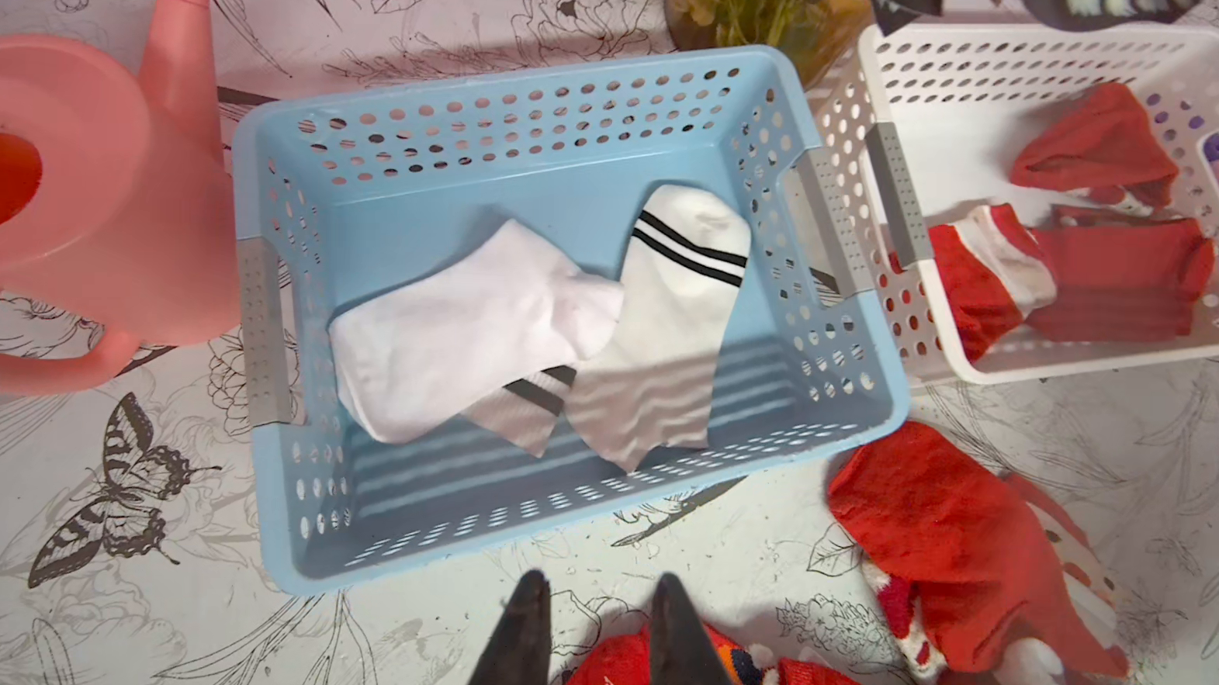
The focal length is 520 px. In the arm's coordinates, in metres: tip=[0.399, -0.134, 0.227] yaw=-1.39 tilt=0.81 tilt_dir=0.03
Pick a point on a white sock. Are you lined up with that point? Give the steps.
White sock: pixel (512, 313)
Spot straight below the gripper: (546, 530)
Gap right in the picture ≈ -0.024 m
Gap up in the picture ≈ 0.114 m
Picture right, in the arm's axes = (cos(yaw), sin(yaw)) = (cos(-1.39), sin(-1.39)) = (0.180, -0.984)
Picture up, in the arm's axes = (-sin(yaw), cos(yaw)) = (0.984, 0.180)
Move = gap right × picture right + gap up × picture up = -0.024 × (0.180, -0.984) + 0.114 × (0.984, 0.180) = (0.108, 0.044) m
Goal = tip + move = (0.399, -0.134) + (0.108, 0.044) = (0.507, -0.090) m
Length of the move = √(0.108² + 0.044²) = 0.117 m
Lined up (within 0.02 m)? 0.117 ≥ 0.02, so no
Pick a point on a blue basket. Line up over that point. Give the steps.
Blue basket: pixel (382, 178)
Spot straight below the gripper: (546, 530)
Gap right in the picture ≈ -0.105 m
Gap up in the picture ≈ 0.191 m
Picture right, in the arm's axes = (cos(yaw), sin(yaw)) = (cos(-1.39), sin(-1.39)) = (0.180, -0.984)
Picture up, in the arm's axes = (-sin(yaw), cos(yaw)) = (0.984, 0.180)
Move = gap right × picture right + gap up × picture up = -0.105 × (0.180, -0.984) + 0.191 × (0.984, 0.180) = (0.169, 0.138) m
Goal = tip + move = (0.399, -0.134) + (0.169, 0.138) = (0.568, 0.004) m
Length of the move = √(0.169² + 0.138²) = 0.218 m
Already lined up (within 0.02 m)? 0.218 ≥ 0.02, so no
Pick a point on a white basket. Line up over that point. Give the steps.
White basket: pixel (962, 88)
Spot straight below the gripper: (546, 530)
Gap right in the picture ≈ 0.294 m
Gap up in the picture ≈ 0.280 m
Picture right, in the arm's axes = (cos(yaw), sin(yaw)) = (cos(-1.39), sin(-1.39)) = (0.180, -0.984)
Picture up, in the arm's axes = (-sin(yaw), cos(yaw)) = (0.984, 0.180)
Move = gap right × picture right + gap up × picture up = 0.294 × (0.180, -0.984) + 0.280 × (0.984, 0.180) = (0.328, -0.239) m
Goal = tip + move = (0.399, -0.134) + (0.328, -0.239) = (0.727, -0.373) m
Length of the move = √(0.328² + (-0.239)²) = 0.406 m
Already lined up (within 0.02 m)? 0.406 ≥ 0.02, so no
